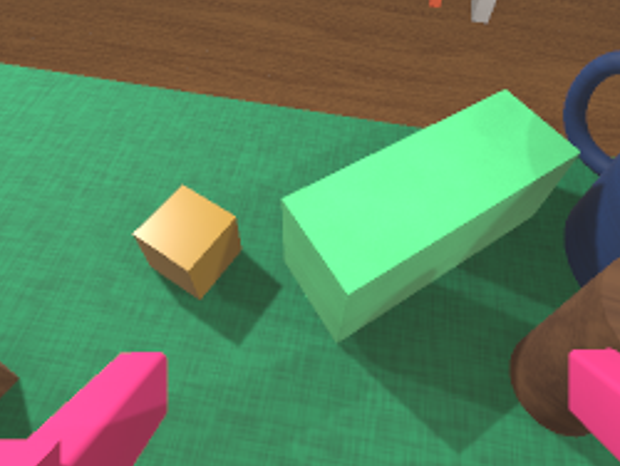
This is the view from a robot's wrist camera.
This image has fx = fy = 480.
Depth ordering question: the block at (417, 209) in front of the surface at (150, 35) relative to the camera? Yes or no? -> yes
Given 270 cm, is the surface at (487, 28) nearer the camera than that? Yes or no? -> yes
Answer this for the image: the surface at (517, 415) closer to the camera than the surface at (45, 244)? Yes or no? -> yes
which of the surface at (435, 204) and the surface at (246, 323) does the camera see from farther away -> the surface at (246, 323)
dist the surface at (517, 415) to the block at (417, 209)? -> 9 cm
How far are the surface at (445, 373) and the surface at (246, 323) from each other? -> 8 cm
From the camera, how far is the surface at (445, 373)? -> 19 cm
